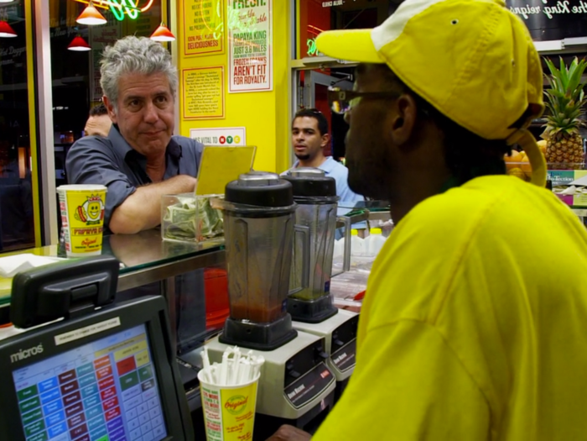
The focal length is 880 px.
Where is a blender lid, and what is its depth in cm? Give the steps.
Location: (260, 191)
Edge pixels: (225, 187), (292, 193)
Size in pixels = √((292 − 225)² + (193 − 187)²) = 67 px
Actual size ≈ 13.1 cm
Depth = focal length × actual size ÷ size in pixels = 880 × 13.1 ÷ 67 = 172.1 cm
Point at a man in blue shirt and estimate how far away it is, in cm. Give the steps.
Location: (136, 139)
Edge pixels: (132, 233), (141, 38)
Size in pixels = √((141 − 132)² + (233 − 38)²) = 195 px
Actual size ≈ 53.4 cm
Depth = focal length × actual size ÷ size in pixels = 880 × 53.4 ÷ 195 = 241.0 cm
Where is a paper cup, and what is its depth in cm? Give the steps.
Location: (82, 218)
Edge pixels: (80, 185), (84, 255)
Size in pixels = √((84 − 80)² + (255 − 185)²) = 70 px
Actual size ≈ 13.8 cm
Depth = focal length × actual size ÷ size in pixels = 880 × 13.8 ÷ 70 = 173.5 cm
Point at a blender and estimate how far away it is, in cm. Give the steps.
Location: (267, 301)
Edge pixels: (244, 175), (294, 424)
Size in pixels = √((294 − 244)² + (424 − 175)²) = 254 px
Actual size ≈ 50.8 cm
Depth = focal length × actual size ÷ size in pixels = 880 × 50.8 ÷ 254 = 176.0 cm
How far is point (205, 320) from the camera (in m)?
2.019
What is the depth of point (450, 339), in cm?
116.9
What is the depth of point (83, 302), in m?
1.441
